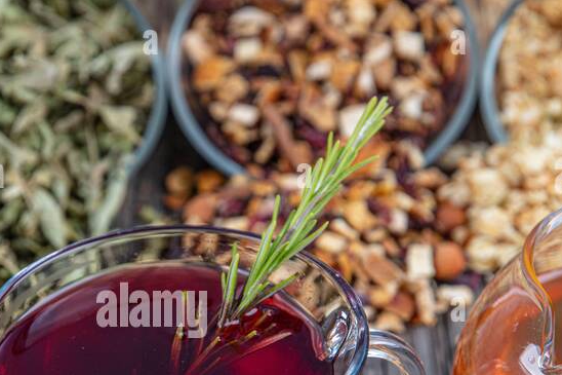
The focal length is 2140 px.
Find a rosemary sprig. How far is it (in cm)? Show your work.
Pixel: (299, 217)
Endpoints: (219, 324), (386, 99)
Apparent span = sqrt((386 - 219)**2 + (324 - 99)**2) = 280 px
Physical span ~ 6.8 cm
Distance from the camera = focal length * physical span / apparent span = 2140 * 6.8 / 280 = 52.0 cm
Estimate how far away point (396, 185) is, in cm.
71.0
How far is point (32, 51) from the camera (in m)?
0.73
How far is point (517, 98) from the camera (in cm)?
73.6
